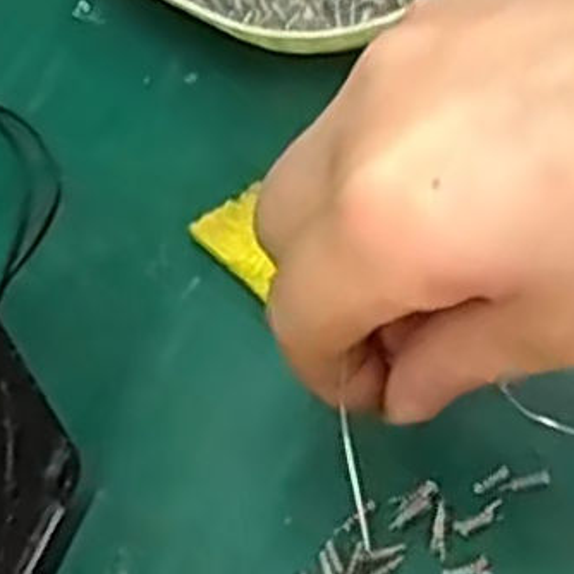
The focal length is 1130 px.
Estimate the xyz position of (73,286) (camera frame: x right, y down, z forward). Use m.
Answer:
(-0.058, 0.000, 0.313)

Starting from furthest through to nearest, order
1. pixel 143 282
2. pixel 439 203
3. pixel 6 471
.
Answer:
pixel 143 282 → pixel 6 471 → pixel 439 203

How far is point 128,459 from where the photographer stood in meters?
0.279

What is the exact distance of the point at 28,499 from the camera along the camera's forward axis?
247 mm

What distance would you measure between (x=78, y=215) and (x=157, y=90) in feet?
0.177

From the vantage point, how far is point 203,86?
1.165 ft

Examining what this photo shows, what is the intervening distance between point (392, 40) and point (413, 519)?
0.369ft

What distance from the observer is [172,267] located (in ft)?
1.022

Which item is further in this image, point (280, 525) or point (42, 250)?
point (42, 250)

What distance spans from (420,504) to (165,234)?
111mm

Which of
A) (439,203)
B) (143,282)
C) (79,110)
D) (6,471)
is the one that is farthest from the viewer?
(79,110)

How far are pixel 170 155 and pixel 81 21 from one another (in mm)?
72

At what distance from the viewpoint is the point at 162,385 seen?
28.9 centimetres

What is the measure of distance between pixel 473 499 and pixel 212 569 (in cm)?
6.1

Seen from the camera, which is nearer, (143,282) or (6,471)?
(6,471)

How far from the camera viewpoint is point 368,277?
190 mm

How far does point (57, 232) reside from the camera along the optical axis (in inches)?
12.82

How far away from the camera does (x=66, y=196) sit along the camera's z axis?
334 millimetres

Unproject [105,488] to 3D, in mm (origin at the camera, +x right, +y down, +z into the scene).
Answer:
(-43, 49, 275)

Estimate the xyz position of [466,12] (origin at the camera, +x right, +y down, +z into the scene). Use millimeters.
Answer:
(30, -46, 190)

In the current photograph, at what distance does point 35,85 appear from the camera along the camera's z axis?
14.39 inches

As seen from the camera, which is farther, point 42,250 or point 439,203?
point 42,250
